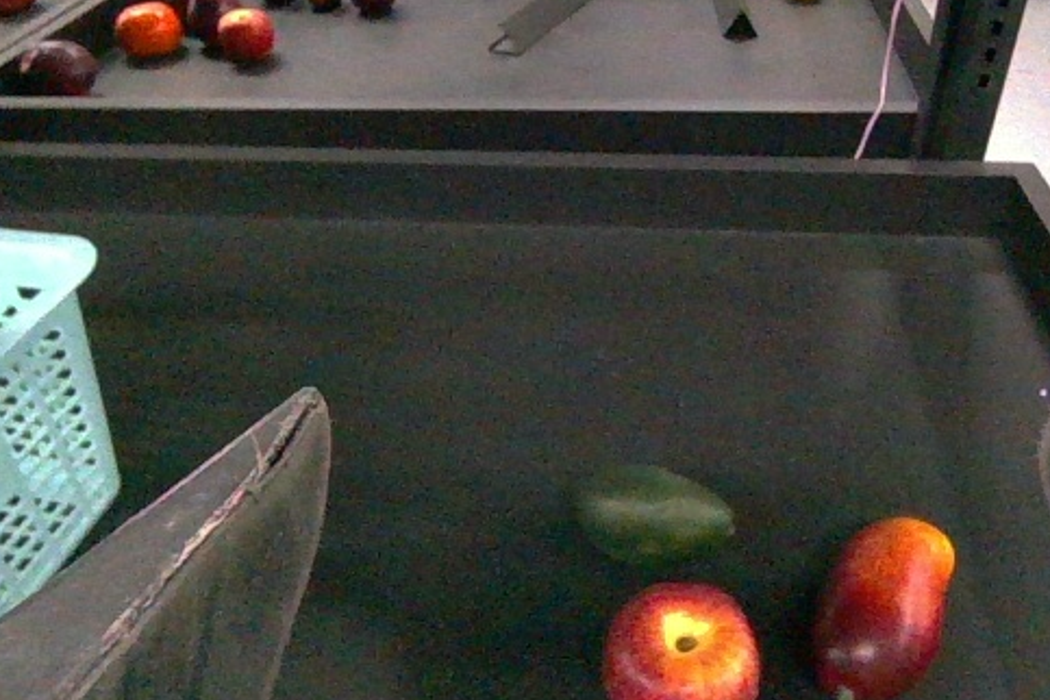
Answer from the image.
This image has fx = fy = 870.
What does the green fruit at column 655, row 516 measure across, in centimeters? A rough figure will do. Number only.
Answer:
6
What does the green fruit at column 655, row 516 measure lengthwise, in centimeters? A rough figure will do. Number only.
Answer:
10
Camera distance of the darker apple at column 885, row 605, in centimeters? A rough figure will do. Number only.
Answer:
46
